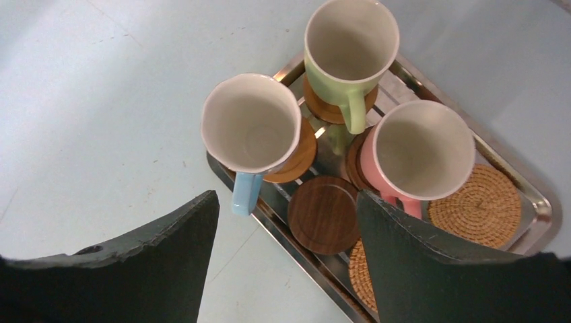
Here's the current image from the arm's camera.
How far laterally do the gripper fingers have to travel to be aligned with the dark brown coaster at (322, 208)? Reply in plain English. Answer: Maybe 40 mm to the right.
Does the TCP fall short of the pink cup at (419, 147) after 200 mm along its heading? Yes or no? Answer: No.
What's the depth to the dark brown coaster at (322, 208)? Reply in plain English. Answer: Close to 333 mm.
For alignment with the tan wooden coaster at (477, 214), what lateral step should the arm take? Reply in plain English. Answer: Looks like 213 mm to the right.
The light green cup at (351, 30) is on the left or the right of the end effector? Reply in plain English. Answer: I'd say right.
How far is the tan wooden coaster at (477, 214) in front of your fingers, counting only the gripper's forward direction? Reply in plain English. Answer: 77 mm.
